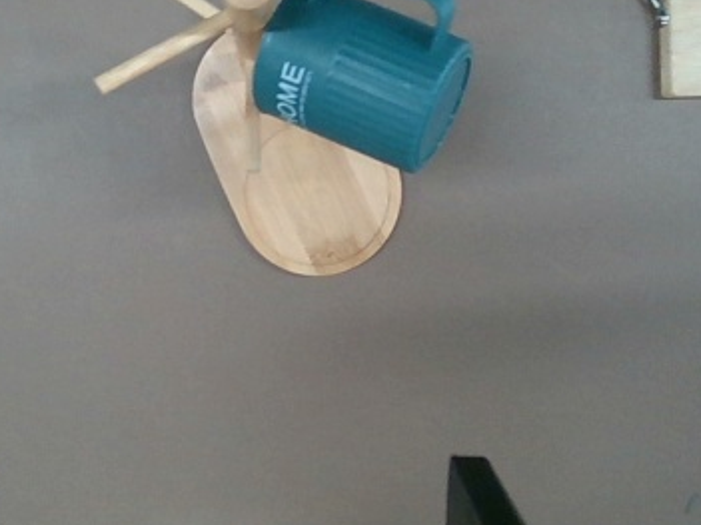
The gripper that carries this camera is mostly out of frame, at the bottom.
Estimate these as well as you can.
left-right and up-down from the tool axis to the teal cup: 6 cm to the right; 11 cm up
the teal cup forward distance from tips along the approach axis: 24 cm
